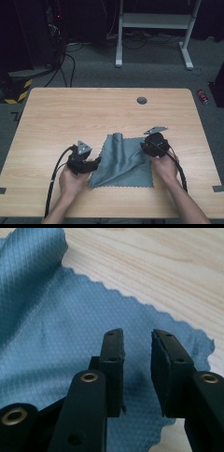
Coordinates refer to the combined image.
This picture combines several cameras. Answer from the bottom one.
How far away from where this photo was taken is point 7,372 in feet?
0.36

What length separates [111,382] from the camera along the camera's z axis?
0.248 feet

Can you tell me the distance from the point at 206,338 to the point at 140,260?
0.08 metres

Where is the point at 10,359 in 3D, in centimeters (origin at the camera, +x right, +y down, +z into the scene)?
(-5.6, 1.1, 11.4)

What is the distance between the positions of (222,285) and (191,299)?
1.18 inches

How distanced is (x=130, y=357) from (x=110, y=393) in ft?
0.14

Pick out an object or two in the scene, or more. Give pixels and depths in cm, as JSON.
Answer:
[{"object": "cloth", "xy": [17, 330], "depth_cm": 12.8}]

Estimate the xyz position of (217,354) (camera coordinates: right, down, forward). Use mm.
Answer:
(71, 10, 133)

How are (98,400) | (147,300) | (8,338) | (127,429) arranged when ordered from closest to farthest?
(98,400), (127,429), (8,338), (147,300)

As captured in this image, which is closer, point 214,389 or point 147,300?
point 214,389

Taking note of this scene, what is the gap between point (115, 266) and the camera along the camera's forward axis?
161mm

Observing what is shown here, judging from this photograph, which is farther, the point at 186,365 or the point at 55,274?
the point at 55,274

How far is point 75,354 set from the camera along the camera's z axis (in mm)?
114

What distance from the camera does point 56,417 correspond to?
0.07 metres

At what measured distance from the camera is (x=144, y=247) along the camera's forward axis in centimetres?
16.9

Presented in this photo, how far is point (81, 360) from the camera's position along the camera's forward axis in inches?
4.43

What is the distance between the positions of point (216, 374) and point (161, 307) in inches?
3.28

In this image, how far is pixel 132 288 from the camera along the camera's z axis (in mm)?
153
